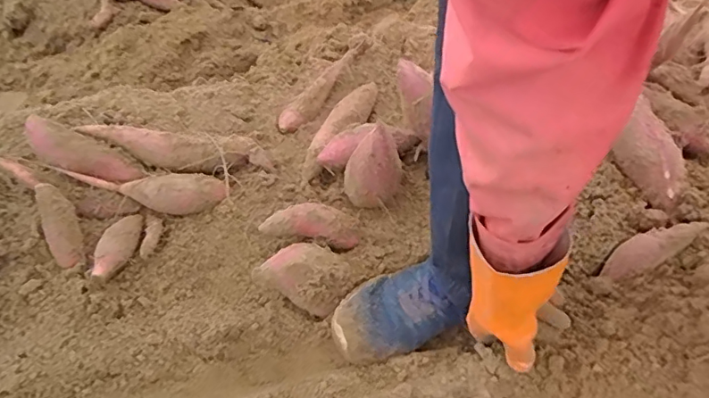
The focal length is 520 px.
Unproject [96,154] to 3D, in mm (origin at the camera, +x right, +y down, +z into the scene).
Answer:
(-369, -63, 742)

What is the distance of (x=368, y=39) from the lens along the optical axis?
96.4 centimetres

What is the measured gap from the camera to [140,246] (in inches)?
28.29

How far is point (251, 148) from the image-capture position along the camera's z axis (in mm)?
780

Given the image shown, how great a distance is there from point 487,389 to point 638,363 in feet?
0.52

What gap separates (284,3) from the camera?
1.30 meters

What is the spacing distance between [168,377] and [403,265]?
0.33m

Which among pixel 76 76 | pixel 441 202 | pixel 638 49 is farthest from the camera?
pixel 76 76

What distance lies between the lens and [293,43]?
3.475 ft

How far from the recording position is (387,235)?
0.74 m

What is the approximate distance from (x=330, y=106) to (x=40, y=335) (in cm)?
53.3

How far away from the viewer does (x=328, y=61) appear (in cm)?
94.8

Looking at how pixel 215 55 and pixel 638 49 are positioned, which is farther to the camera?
pixel 215 55

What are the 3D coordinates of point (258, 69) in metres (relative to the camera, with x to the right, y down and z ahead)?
(-0.187, -0.254, 1.013)

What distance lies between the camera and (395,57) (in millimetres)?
944

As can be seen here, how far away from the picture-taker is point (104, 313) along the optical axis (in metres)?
0.67

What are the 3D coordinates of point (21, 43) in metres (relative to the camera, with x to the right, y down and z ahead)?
(-0.789, -0.370, 1.230)

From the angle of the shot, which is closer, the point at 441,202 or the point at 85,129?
the point at 441,202

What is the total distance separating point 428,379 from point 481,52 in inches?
16.18

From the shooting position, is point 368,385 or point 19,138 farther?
point 19,138

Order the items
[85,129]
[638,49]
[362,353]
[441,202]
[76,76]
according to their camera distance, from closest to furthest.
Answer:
1. [638,49]
2. [441,202]
3. [362,353]
4. [85,129]
5. [76,76]

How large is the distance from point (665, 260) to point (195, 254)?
2.034 feet

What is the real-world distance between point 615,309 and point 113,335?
622 mm
